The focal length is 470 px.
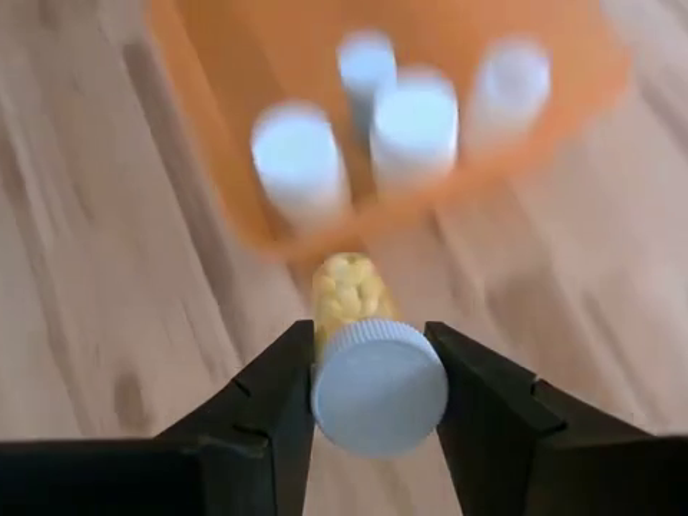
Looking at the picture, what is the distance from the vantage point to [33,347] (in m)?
0.26

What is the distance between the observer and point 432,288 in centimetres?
24.9

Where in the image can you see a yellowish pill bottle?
[350, 293]

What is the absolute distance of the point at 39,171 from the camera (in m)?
0.29

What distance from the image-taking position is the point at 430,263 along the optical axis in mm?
252

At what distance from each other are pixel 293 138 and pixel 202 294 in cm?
11.3

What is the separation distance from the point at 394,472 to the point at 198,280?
0.480 feet

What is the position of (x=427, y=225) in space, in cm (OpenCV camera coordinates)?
(4.6, -1.8, 25.7)

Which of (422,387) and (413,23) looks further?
(413,23)

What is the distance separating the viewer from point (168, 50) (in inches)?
11.86

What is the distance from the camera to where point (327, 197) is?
207 millimetres

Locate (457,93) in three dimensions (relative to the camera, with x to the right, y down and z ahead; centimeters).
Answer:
(6.6, -9.6, 27.3)

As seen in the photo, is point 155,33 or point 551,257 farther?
point 155,33

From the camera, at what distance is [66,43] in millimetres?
311

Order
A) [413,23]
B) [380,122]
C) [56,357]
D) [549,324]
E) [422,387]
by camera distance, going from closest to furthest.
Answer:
[422,387] < [380,122] < [549,324] < [56,357] < [413,23]

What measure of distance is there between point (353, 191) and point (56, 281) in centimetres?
18.4

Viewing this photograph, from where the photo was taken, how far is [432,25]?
0.938 feet

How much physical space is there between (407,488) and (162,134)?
24.7cm
